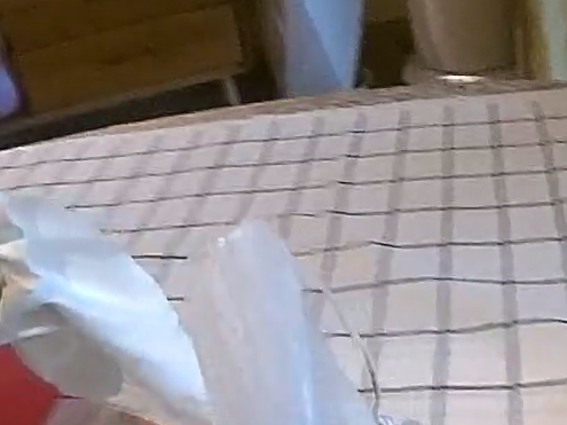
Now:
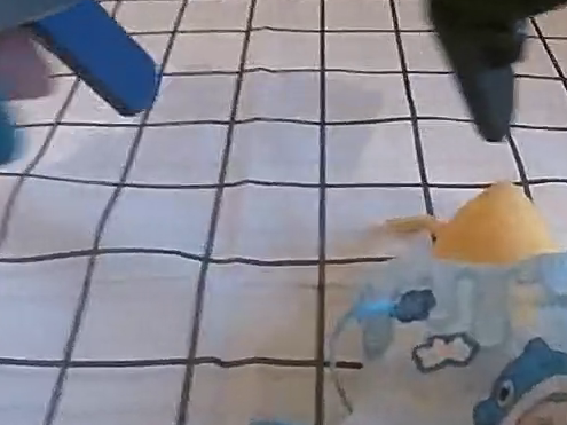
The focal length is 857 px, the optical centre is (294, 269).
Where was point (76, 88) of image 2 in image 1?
[448, 219]
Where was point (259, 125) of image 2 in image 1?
out of view
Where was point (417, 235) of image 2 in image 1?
out of view
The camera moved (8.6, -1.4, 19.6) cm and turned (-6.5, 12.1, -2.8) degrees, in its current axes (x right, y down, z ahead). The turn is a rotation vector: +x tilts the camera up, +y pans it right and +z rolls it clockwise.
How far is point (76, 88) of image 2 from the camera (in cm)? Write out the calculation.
In image 1: (448, 219)
Lens distortion: too large to triangulate
Depth by eye ≈ 38.1 cm
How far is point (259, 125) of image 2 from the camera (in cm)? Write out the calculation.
In image 1: out of view, so can't triangulate
Depth by eye ≈ 35.0 cm
